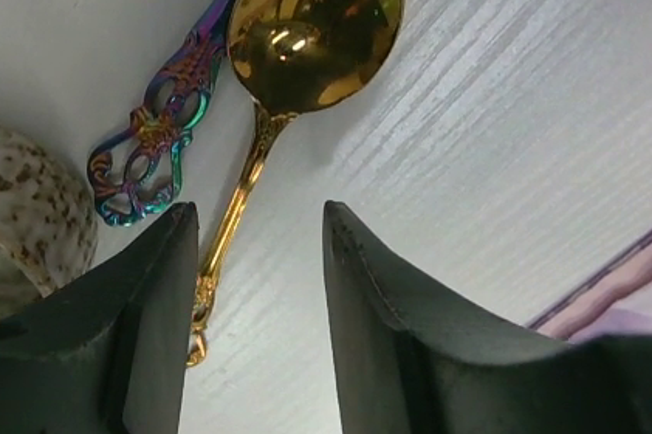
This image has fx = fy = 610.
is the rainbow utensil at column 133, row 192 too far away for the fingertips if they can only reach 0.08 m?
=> Nope.
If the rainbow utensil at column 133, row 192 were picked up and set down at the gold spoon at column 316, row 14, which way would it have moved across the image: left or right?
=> Right.
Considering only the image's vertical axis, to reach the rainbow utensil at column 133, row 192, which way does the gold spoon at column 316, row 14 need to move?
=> Down.
